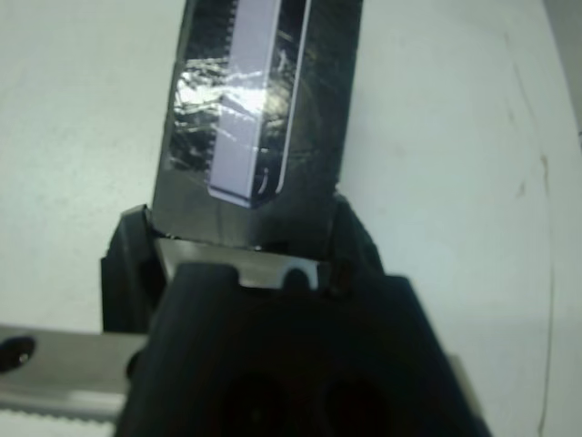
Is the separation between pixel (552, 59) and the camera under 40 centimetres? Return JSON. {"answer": true}
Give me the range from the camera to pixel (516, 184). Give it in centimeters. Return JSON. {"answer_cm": 16.6}
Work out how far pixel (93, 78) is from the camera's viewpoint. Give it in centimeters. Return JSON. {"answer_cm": 11.8}
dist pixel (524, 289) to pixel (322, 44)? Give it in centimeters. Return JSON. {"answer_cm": 17.2}
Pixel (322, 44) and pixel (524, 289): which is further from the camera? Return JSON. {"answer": "pixel (524, 289)"}
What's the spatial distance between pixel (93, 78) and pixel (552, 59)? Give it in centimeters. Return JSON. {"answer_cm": 33.1}
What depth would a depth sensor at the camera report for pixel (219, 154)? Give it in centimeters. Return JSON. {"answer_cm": 8.3}
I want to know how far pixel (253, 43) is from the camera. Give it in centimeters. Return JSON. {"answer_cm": 8.3}
